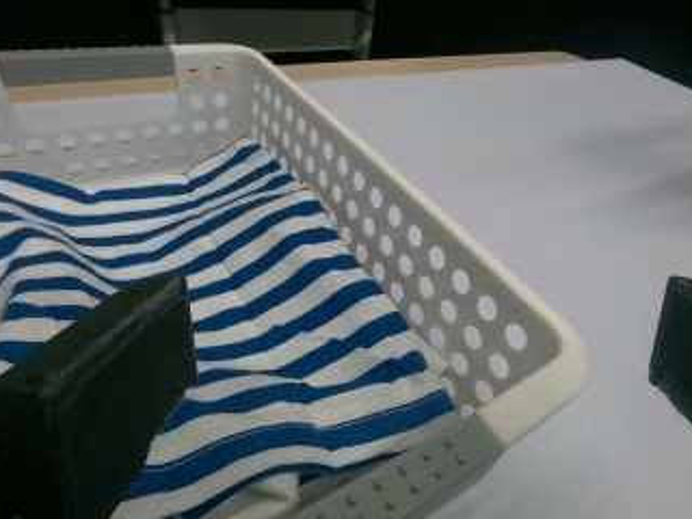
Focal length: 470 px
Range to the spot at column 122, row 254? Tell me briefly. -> Roughly 232 mm from the viewpoint.
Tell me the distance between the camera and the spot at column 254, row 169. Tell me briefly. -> Roughly 265 mm from the viewpoint.
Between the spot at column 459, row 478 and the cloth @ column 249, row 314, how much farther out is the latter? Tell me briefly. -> by 101 mm
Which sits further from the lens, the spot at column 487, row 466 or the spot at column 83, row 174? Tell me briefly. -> That would be the spot at column 83, row 174.
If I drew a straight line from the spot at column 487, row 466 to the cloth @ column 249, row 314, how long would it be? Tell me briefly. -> My estimate is 121 mm.
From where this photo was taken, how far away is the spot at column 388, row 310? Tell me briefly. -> Looks like 185 mm.
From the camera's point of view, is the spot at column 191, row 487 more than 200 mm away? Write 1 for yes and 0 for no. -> 0
